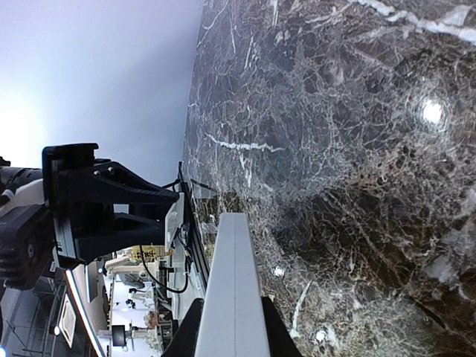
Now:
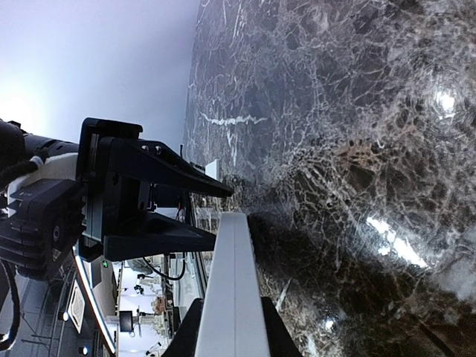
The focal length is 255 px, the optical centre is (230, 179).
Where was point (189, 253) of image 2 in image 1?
[192, 267]
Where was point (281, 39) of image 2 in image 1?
[298, 81]
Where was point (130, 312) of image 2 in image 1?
[123, 327]
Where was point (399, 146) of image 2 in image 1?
[397, 181]
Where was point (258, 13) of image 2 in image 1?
[273, 51]
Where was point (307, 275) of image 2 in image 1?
[325, 277]
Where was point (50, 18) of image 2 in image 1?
[53, 33]
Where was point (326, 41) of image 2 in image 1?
[341, 92]
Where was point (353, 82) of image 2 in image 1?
[364, 130]
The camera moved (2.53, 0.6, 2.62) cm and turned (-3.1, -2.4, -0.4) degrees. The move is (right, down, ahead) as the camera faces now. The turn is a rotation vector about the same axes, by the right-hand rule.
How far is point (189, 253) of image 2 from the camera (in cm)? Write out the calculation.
In image 1: (192, 267)
Lens distortion: too large to triangulate
Depth ≈ 48.4 cm
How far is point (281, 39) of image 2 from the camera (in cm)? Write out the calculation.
In image 1: (298, 81)
Lens distortion: too large to triangulate
Depth ≈ 13.5 cm
